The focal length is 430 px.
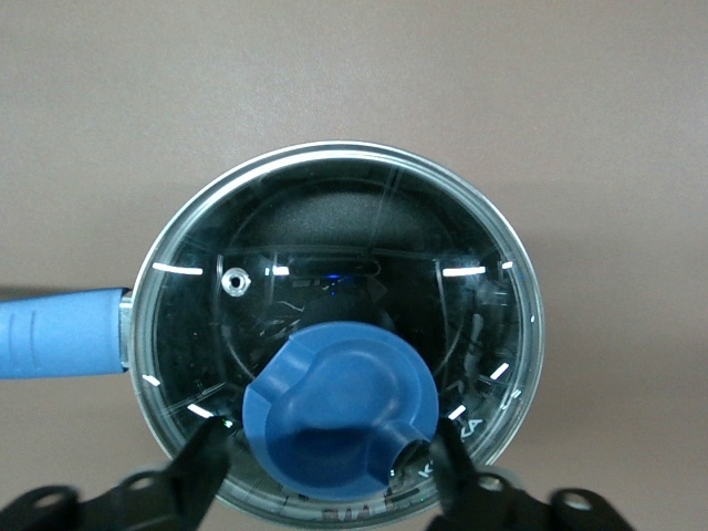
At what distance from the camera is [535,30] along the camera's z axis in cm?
24.0

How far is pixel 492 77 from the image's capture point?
0.799ft

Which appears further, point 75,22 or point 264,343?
point 75,22

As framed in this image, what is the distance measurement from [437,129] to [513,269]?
0.109 m

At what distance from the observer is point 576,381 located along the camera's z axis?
0.281 metres

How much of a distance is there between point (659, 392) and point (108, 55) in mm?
396

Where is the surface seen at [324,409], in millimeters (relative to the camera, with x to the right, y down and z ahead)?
(-10, 44, 135)

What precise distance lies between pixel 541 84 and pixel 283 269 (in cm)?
18.5

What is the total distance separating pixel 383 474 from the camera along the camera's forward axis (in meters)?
0.132

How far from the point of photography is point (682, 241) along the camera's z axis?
26.7 cm

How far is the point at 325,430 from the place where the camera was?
13.6 cm

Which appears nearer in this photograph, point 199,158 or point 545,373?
point 199,158

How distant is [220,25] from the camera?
0.231m

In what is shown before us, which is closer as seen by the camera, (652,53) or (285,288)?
(285,288)

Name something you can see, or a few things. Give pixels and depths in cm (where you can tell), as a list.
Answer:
- blue knob (337, 410): 13.6 cm
- glass lid (333, 221)

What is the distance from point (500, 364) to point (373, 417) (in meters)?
0.073

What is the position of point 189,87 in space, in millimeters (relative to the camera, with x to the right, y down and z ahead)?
(-93, -101, 236)

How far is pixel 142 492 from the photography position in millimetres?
105
